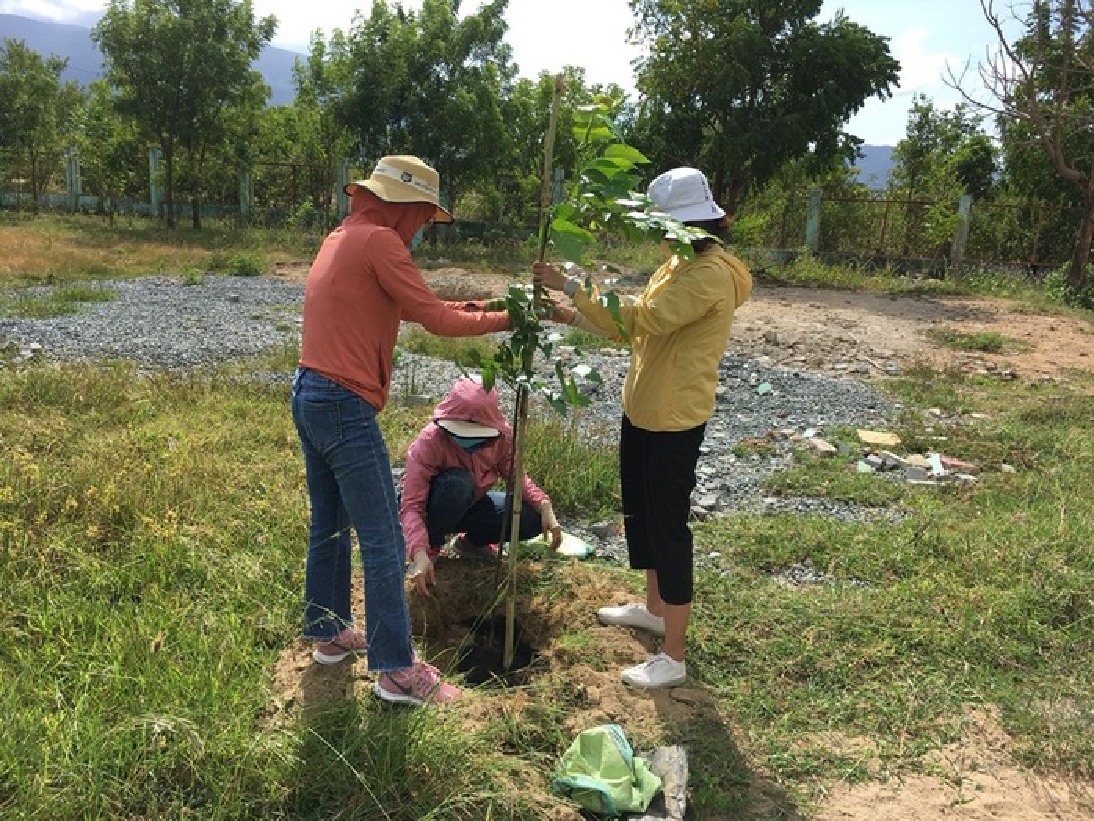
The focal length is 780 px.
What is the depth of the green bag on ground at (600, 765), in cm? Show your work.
Edges: (568, 746), (650, 803)
Real span ~ 28.5 cm
Span in the image = sqrt((650 - 568)**2 + (803 - 746)**2) = 100 px
Depth = focal length * real span / span in the image = 780 * 28.5 / 100 = 222.3 cm
